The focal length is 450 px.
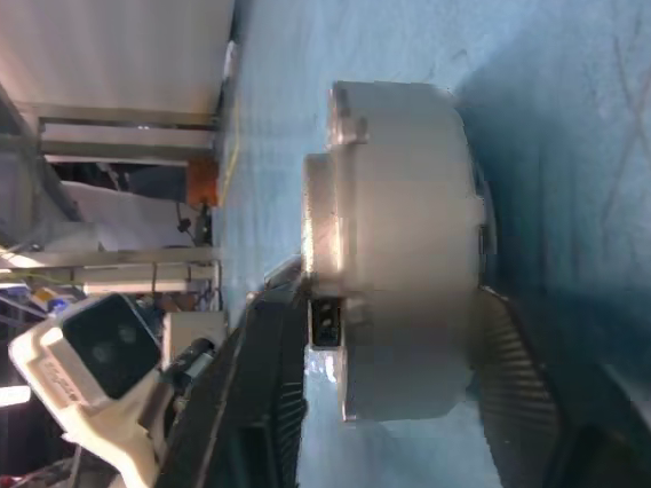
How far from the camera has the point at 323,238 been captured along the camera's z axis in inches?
3.57

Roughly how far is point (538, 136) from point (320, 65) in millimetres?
205

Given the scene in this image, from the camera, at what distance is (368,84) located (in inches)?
3.93

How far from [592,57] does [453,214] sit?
0.044 meters

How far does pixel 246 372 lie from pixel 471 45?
112mm

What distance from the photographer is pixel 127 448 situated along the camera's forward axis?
0.601 feet

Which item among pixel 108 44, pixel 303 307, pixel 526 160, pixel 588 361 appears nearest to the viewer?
pixel 588 361

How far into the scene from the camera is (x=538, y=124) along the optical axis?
0.103 metres

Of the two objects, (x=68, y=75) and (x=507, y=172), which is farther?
(x=68, y=75)

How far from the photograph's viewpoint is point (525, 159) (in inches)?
4.23

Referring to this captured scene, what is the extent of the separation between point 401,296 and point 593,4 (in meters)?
0.070

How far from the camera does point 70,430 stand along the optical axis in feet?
0.619

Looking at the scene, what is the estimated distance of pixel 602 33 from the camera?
0.285ft

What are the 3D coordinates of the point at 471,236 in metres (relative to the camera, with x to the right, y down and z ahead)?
(0.027, -0.001, 0.084)

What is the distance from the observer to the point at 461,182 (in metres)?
0.085

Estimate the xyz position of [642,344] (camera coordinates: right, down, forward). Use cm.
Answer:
(5.7, 1.8, 8.0)

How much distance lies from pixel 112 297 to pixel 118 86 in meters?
0.822

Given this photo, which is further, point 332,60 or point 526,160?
point 332,60

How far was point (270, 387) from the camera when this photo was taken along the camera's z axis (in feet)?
0.207

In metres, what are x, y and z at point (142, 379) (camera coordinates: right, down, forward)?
(-0.083, 0.062, 0.207)

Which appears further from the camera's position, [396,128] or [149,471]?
[149,471]

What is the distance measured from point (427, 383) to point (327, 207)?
4.2 centimetres

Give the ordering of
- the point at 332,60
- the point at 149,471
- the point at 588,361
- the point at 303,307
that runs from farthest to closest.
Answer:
the point at 332,60
the point at 149,471
the point at 303,307
the point at 588,361
